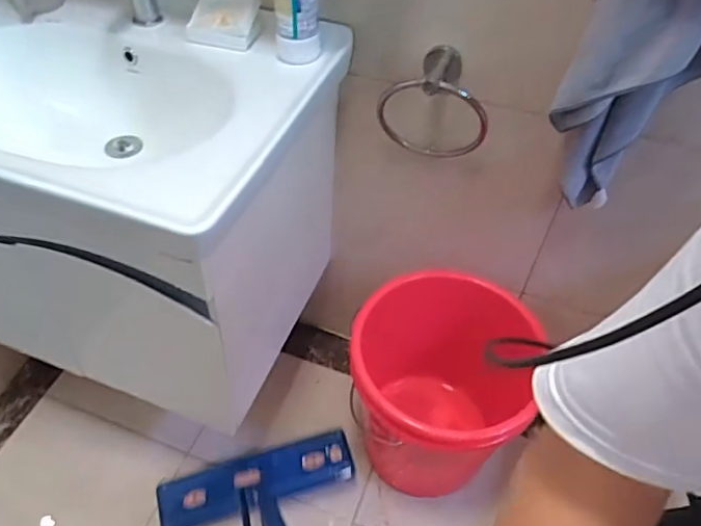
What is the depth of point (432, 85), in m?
0.938
